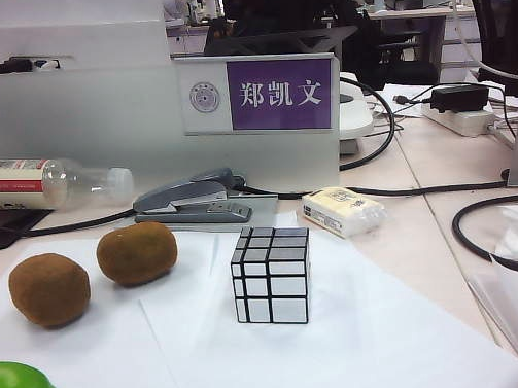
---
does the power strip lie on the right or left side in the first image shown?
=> Right.
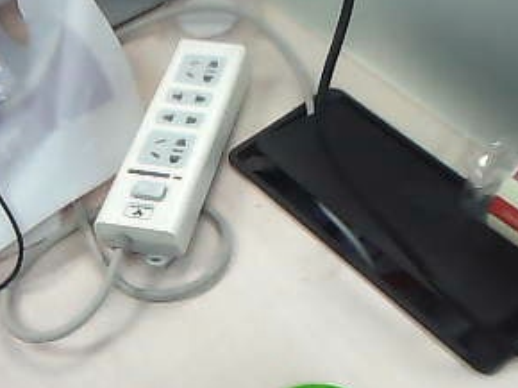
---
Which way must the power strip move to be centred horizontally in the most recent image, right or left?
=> Right.
